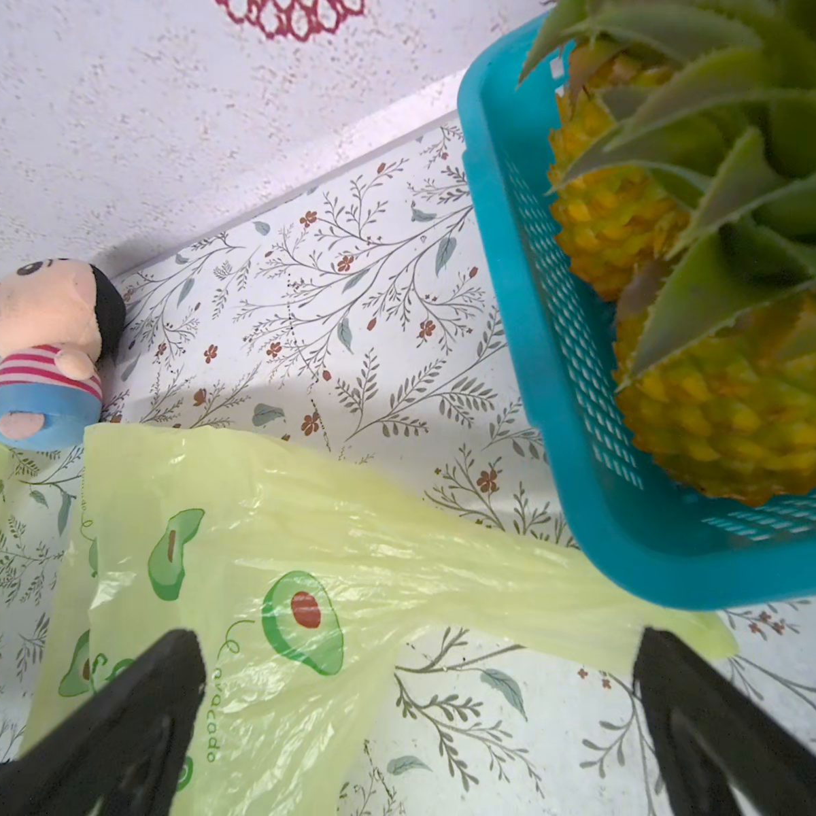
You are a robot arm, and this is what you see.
1. What translation, sideways and vertical only, points the jaws at the pineapple located at [791, 148]? Roughly is fine.
7 cm right; 9 cm up
2. how far sideways is the teal basket located at [719, 559] from the tool tip
Roughly is fine.
8 cm right
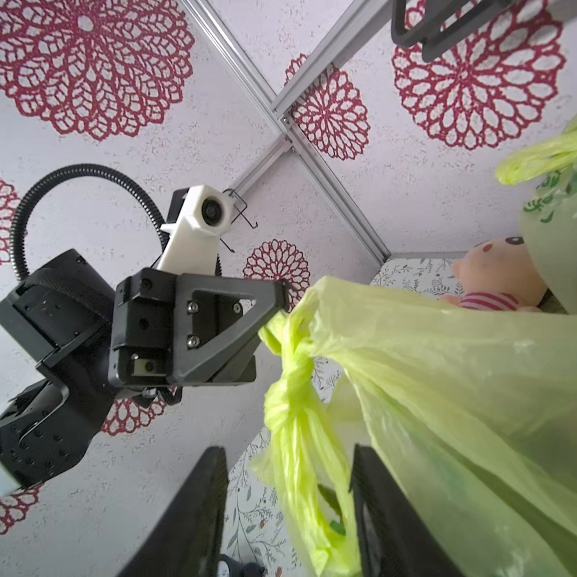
3. how far sideways is the plush toy located at [500, 279] from the tool tip
Roughly is fine.
26 cm right
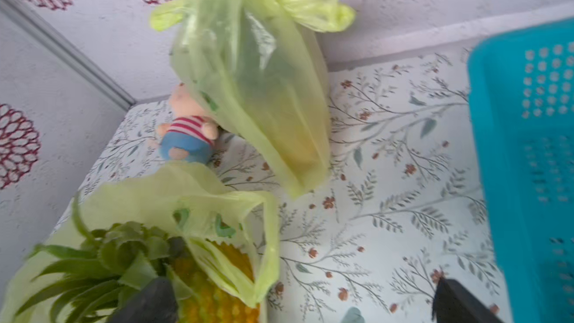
4. how far sideways is the striped shirt located at [187, 123] from the tool tip
Roughly is fine.
20 cm left
